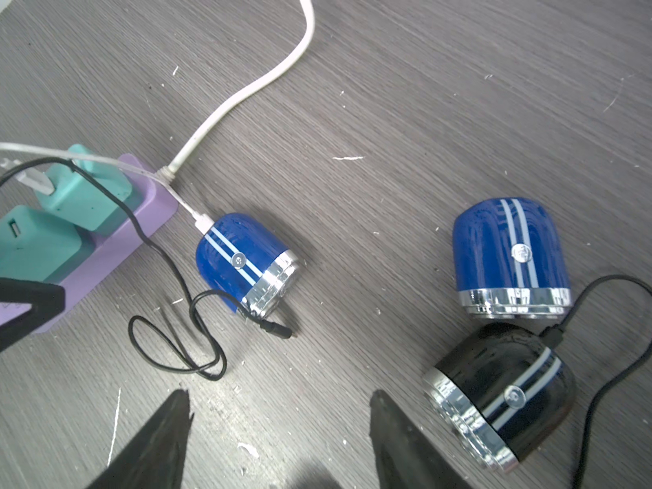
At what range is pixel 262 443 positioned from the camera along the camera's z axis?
183 mm

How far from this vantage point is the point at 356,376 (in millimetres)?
191

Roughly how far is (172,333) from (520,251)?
23.9 centimetres

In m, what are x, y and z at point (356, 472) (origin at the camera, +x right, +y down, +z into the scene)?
(0.019, 0.137, 0.180)

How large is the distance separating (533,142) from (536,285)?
0.364ft

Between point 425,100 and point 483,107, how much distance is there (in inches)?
1.70

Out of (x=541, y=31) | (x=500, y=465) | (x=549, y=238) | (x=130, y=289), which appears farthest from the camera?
(x=541, y=31)

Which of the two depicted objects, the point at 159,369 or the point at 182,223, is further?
the point at 182,223

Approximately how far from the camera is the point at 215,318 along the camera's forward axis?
7.88 inches

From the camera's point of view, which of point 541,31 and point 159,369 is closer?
point 159,369

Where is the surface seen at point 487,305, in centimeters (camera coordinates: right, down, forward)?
(9.3, 3.3, 17.4)

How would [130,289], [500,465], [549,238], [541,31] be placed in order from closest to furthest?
[500,465], [549,238], [130,289], [541,31]

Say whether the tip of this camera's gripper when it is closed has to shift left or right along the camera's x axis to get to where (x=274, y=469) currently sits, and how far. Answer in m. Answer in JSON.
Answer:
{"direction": "left", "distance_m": 0.023}

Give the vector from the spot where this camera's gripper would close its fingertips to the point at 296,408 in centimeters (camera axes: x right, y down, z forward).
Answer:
(-0.9, 5.5, 9.3)

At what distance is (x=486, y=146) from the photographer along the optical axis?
22.4 cm

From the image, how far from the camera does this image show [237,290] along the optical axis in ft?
0.560

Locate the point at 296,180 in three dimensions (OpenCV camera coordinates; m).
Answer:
(-0.025, -0.048, 0.222)

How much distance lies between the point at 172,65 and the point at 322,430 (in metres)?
0.321

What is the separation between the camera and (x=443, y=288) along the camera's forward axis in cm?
20.3

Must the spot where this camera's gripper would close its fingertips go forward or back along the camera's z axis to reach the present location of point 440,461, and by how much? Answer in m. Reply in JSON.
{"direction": "back", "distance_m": 0.028}

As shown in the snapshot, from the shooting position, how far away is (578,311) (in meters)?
0.199

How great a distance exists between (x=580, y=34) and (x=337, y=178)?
213 mm

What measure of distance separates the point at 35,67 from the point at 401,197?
0.399 meters

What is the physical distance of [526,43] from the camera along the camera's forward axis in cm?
24.2

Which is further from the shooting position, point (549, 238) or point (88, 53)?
point (88, 53)

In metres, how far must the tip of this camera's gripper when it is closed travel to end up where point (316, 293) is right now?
0.111

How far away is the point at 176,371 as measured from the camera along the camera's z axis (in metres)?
0.191
